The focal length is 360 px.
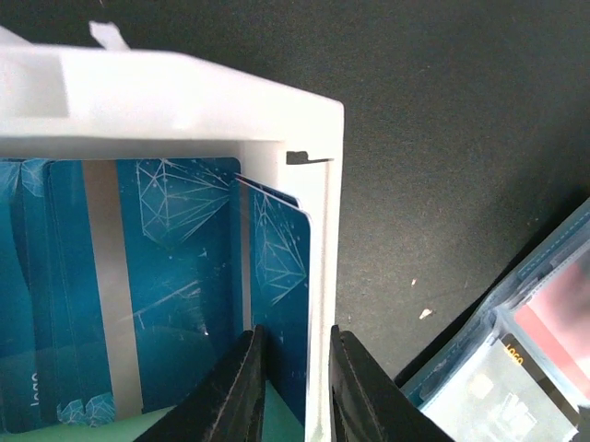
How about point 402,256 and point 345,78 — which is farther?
point 402,256

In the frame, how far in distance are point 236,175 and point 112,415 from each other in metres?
0.094

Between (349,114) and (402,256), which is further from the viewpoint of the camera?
(402,256)

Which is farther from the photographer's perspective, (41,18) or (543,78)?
(543,78)

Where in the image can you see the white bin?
(185,93)

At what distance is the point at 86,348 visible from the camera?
0.116m

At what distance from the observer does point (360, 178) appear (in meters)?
0.137

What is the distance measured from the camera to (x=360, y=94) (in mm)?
129

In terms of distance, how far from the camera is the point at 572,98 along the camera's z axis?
0.496ft

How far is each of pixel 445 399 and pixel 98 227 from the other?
6.05 inches

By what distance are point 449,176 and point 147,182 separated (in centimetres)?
11.4

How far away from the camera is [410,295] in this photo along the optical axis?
0.156m

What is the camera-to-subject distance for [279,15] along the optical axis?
116mm

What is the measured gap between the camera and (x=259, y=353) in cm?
8.7

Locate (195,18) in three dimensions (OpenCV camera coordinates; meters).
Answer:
(-0.031, -0.063, 0.110)

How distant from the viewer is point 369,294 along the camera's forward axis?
151 mm

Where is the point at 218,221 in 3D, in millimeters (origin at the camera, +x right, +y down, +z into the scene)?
(-26, -1, 119)

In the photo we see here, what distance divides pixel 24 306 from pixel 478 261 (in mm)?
172
